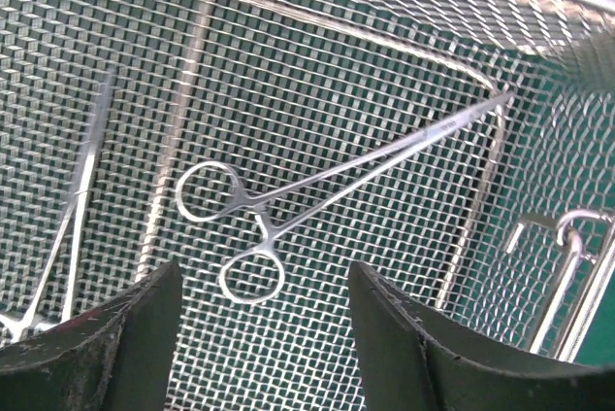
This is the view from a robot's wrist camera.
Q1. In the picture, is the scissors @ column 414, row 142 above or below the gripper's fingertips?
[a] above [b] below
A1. [a]

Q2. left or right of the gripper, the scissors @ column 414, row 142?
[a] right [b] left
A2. [a]

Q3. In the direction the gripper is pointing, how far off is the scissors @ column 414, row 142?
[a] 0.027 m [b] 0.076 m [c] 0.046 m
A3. [b]

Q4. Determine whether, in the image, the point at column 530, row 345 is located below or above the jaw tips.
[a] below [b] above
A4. [a]

